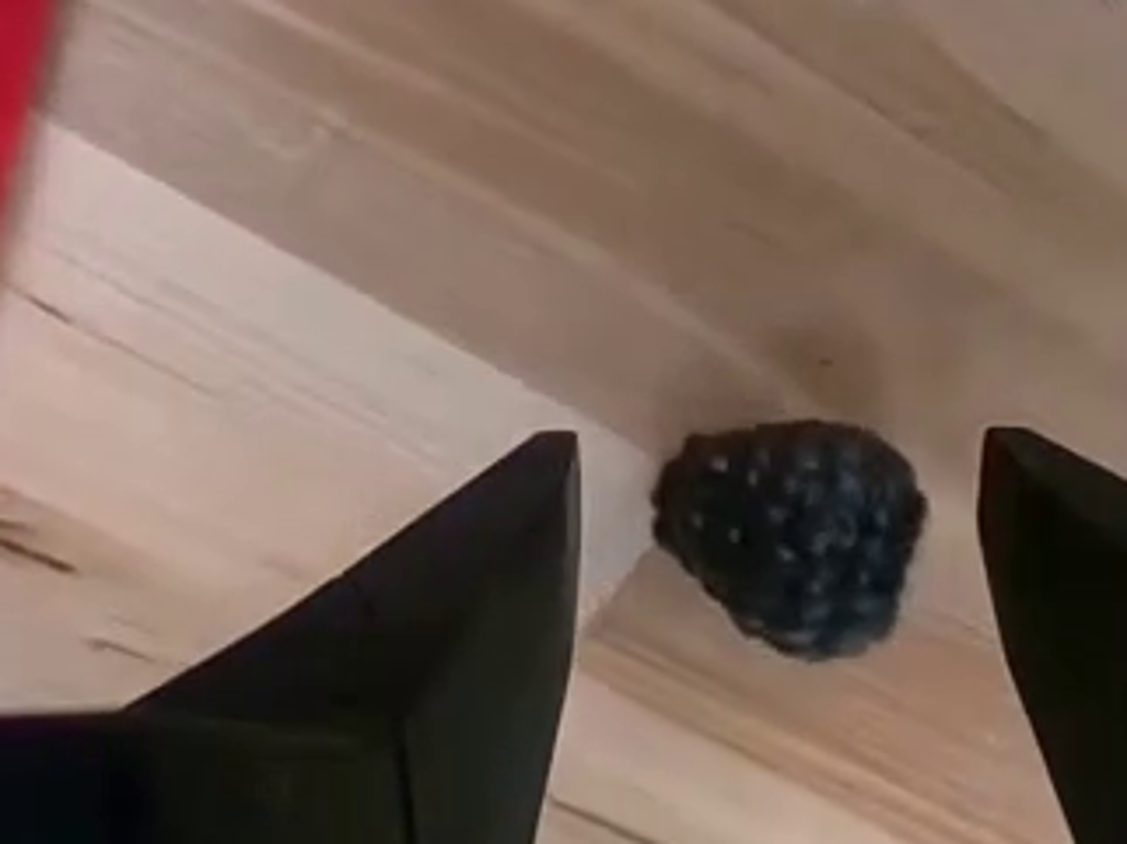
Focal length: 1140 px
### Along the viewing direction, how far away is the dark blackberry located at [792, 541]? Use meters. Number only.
0.115

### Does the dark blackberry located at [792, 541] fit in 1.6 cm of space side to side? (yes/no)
no

